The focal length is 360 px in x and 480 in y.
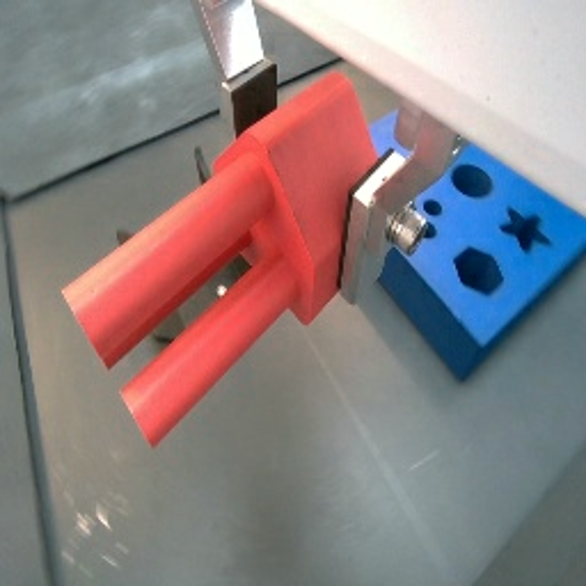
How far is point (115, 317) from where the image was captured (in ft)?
0.307

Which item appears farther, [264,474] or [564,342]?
[564,342]

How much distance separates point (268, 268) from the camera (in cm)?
12.5

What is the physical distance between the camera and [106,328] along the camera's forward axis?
9.3 centimetres

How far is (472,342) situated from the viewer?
0.294 m

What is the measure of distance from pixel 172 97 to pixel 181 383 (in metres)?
0.487

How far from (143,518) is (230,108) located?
0.825 feet

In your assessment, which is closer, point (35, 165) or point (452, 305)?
point (452, 305)

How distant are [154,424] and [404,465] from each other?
24.8cm

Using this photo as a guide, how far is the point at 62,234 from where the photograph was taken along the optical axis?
16.87 inches

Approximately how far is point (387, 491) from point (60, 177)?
1.590 feet

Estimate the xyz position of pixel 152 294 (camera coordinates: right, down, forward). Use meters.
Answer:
(-0.037, 0.000, 0.098)

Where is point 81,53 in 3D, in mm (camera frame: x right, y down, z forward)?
(-275, -240, 473)

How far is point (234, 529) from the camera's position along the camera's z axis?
0.274m

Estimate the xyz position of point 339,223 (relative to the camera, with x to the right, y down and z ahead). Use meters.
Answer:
(0.018, -0.018, 0.120)

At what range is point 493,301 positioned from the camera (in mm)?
307

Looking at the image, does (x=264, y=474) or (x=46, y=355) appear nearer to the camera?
(x=264, y=474)

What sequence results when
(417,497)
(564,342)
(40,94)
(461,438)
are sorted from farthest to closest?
(40,94), (564,342), (461,438), (417,497)

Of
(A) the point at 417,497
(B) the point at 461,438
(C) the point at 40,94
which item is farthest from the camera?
(C) the point at 40,94

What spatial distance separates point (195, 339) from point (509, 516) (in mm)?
284

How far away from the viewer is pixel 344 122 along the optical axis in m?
0.121

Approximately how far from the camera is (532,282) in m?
0.316

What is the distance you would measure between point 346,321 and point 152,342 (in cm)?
19.5
